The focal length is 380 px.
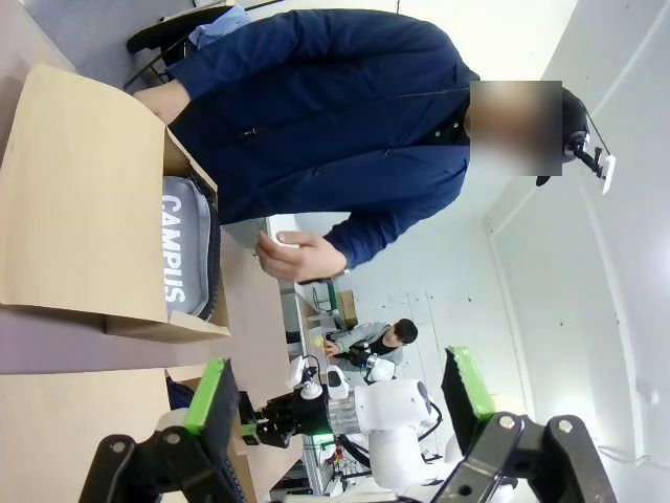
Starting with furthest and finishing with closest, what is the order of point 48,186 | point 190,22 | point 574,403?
point 574,403, point 190,22, point 48,186

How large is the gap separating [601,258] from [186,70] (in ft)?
7.89

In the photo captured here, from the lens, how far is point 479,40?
205.6 centimetres

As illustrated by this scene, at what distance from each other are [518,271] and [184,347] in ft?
10.74

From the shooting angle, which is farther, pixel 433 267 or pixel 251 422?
pixel 433 267

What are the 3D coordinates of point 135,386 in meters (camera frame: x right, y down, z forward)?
(-0.171, 0.111, 0.283)

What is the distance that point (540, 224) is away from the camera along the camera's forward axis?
272.6 centimetres

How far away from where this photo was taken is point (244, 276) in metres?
0.89

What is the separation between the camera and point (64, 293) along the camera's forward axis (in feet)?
0.76

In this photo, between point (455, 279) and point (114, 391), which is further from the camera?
point (455, 279)

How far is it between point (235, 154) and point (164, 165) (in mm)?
283

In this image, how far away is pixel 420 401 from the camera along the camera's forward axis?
25.31 inches

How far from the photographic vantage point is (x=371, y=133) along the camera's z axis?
713 mm

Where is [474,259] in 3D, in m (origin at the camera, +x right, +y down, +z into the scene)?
(1.418, 0.023, 3.671)

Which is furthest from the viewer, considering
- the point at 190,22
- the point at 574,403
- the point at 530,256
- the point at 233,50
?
the point at 530,256

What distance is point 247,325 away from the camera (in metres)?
0.84

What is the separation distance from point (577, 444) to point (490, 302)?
3.73 meters

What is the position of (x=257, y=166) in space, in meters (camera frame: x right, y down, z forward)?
(-0.160, -0.186, 0.753)

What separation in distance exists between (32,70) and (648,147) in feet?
7.38

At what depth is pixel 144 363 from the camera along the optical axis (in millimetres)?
409

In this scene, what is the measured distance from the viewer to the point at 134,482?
0.09 m

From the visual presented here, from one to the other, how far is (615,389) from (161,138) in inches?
104.60

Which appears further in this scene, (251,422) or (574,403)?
(574,403)
